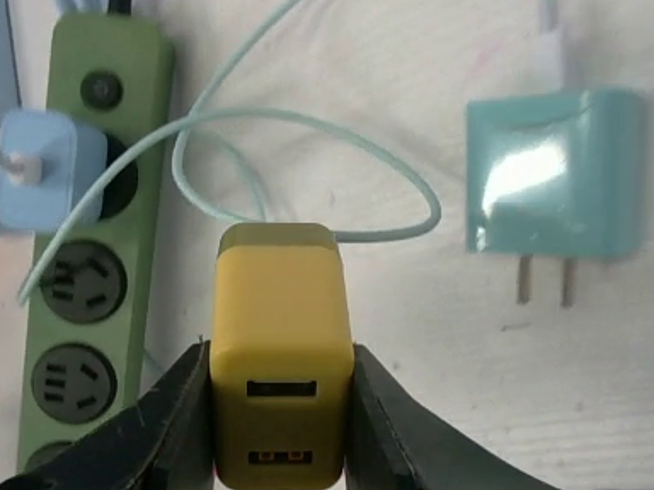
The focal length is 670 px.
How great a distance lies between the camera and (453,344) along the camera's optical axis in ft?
0.739

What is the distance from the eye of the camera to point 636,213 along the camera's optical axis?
0.182 meters

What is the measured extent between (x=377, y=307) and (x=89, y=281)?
0.121 meters

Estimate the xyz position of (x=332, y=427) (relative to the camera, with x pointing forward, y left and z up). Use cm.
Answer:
(12.3, -0.1, -3.4)

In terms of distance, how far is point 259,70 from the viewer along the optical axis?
0.269m

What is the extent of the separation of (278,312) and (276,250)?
0.018 m

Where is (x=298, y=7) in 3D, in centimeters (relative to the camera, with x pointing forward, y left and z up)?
(25.4, 1.1, 8.8)

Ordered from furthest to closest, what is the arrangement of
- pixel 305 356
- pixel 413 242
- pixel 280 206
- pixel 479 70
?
1. pixel 280 206
2. pixel 413 242
3. pixel 479 70
4. pixel 305 356

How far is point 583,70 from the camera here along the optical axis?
194 millimetres

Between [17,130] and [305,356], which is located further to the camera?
[17,130]

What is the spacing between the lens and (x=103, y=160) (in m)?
0.258

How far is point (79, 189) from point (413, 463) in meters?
0.198

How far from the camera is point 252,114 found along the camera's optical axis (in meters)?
0.269

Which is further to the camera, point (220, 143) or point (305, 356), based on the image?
point (220, 143)

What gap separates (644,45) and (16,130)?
0.203 m

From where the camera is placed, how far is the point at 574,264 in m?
0.199

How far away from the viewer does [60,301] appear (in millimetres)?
275

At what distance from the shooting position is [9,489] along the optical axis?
6.9 cm

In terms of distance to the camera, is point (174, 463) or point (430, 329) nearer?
point (174, 463)

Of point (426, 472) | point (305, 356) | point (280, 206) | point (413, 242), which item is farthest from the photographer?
point (280, 206)

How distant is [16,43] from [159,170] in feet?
0.566

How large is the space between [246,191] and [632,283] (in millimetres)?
152

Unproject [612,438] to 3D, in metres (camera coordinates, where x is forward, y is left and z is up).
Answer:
(0.196, -0.083, -0.056)
